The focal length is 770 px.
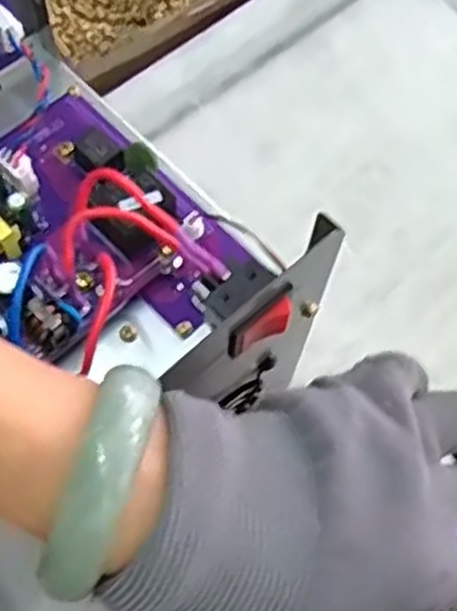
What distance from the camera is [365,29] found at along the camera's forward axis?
60.6cm

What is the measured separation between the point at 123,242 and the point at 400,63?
309 mm

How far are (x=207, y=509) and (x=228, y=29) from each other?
1.531ft

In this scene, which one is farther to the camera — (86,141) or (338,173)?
(338,173)

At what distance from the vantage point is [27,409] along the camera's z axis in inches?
8.06

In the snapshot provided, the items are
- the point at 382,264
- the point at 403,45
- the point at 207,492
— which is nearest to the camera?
the point at 207,492

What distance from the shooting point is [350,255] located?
0.518 metres

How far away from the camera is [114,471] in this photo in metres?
0.193

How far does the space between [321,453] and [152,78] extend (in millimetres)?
414

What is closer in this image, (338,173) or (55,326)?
(55,326)

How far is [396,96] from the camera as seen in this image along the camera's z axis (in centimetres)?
58.2

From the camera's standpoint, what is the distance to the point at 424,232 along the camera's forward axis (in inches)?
21.02

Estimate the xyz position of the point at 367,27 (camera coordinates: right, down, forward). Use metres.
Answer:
(0.101, -0.198, 0.607)

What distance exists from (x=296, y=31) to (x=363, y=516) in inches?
18.12

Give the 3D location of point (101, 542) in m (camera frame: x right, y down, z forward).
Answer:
(-0.033, 0.061, 0.194)

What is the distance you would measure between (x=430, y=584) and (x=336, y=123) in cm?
40.4

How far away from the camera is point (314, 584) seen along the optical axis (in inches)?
8.23

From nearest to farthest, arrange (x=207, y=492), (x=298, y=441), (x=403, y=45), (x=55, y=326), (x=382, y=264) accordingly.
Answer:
(x=207, y=492)
(x=298, y=441)
(x=55, y=326)
(x=382, y=264)
(x=403, y=45)

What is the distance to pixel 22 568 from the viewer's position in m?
0.416

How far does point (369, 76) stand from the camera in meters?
0.589

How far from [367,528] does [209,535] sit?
1.93 inches

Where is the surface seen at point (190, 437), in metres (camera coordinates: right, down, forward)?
(-0.011, 0.037, 0.214)
